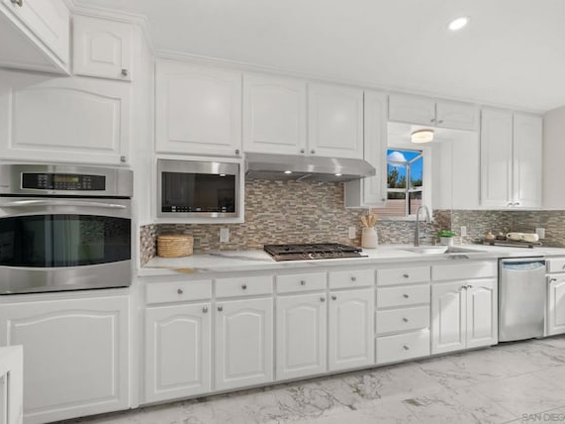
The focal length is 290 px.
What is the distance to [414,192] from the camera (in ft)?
10.8

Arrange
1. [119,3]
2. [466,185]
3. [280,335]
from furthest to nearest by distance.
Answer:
[466,185] > [280,335] > [119,3]

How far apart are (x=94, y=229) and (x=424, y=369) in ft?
8.59

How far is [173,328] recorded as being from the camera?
5.97 feet

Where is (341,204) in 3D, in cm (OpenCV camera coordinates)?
(59, -7, 289)

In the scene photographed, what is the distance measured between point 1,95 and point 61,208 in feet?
2.19

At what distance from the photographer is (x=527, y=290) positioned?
8.99 ft

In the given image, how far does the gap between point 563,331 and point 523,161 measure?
5.76 ft

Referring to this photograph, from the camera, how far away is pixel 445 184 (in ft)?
10.7

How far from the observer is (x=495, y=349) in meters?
2.70

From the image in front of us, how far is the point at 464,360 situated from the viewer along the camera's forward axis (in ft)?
8.22

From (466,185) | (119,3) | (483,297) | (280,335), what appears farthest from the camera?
(466,185)

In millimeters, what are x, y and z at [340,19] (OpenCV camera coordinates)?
(348, -1147, 1732)

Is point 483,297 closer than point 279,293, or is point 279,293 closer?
point 279,293

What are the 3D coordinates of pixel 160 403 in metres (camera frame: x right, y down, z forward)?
(-0.79, 1.24, 1.87)

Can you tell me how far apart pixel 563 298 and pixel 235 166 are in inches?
136

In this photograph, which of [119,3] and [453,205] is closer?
[119,3]

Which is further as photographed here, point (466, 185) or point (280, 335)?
point (466, 185)

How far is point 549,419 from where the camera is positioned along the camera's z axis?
1789mm

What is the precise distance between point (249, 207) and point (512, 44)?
2.23 meters

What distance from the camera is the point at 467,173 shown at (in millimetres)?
3066

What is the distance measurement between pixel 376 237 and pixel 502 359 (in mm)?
1454

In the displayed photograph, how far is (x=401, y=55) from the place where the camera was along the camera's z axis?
2.12m
